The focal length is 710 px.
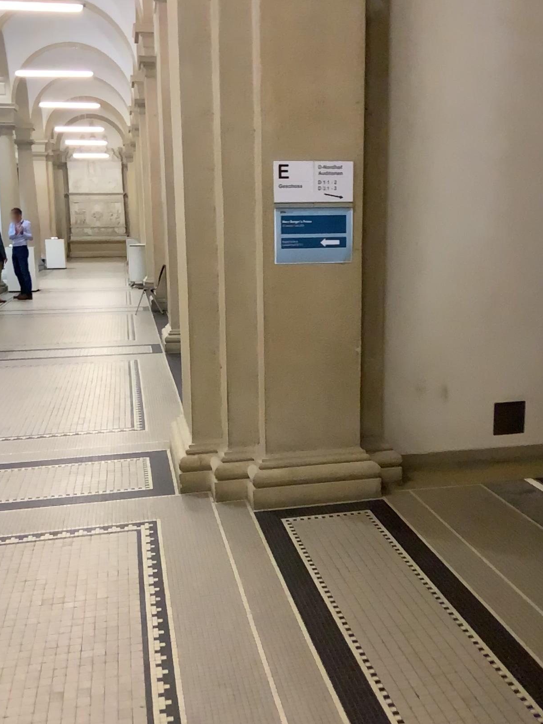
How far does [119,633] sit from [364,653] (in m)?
0.91

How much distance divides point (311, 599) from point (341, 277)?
1.66 metres

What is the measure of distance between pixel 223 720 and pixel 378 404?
7.70ft

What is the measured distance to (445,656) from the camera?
2524mm

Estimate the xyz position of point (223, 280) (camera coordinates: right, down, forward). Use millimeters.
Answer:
(-262, -448, 3919)

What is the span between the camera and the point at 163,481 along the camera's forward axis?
4.18 m

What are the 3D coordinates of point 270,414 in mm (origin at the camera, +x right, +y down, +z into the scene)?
(-3, 286, 3885)

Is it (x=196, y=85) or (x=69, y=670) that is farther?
(x=196, y=85)

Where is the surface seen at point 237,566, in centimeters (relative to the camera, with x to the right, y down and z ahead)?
(-15, 90, 319)

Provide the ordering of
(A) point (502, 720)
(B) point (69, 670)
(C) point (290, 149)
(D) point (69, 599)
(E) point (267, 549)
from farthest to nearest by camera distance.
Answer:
(C) point (290, 149)
(E) point (267, 549)
(D) point (69, 599)
(B) point (69, 670)
(A) point (502, 720)

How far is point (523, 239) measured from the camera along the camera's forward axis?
4.27 m

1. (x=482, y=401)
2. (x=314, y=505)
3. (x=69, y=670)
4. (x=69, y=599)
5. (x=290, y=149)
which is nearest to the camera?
(x=69, y=670)

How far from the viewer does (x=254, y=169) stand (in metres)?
3.71

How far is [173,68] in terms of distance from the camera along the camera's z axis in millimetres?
3816

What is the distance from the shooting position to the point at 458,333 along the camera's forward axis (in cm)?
429

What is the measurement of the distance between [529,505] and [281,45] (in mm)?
2694

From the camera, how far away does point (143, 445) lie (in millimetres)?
4822

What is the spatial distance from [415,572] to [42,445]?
9.15ft

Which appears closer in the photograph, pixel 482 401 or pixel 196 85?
pixel 196 85

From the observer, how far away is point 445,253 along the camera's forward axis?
4.19 m

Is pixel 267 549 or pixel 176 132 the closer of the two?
pixel 267 549

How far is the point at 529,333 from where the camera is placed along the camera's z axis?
14.4 ft

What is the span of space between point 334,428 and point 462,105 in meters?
1.97
